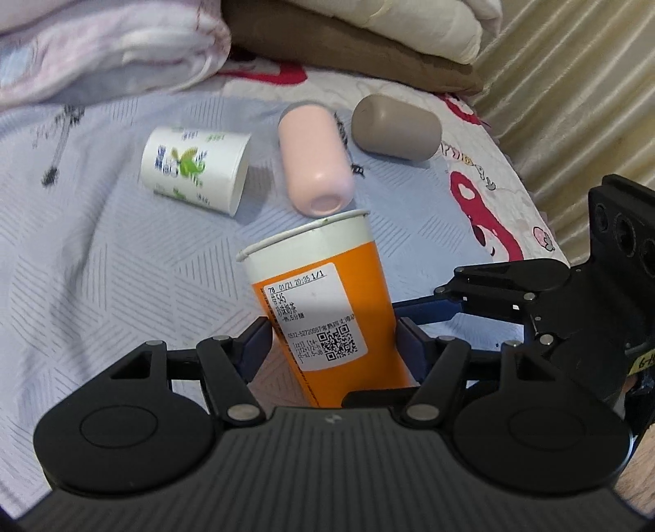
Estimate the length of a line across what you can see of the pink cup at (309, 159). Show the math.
Actual span ≈ 5.8 cm
Endpoints: (283, 166), (345, 151)
Span in the image = √((345 − 283)² + (166 − 151)²) = 64 px
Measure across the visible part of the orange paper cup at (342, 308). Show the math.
Actual span ≈ 6.0 cm
Endpoints: (274, 330), (388, 294)
Span in the image = √((388 − 274)² + (330 − 294)²) = 120 px
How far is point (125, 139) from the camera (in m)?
0.234
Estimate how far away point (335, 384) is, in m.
0.140
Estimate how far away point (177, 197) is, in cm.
21.7
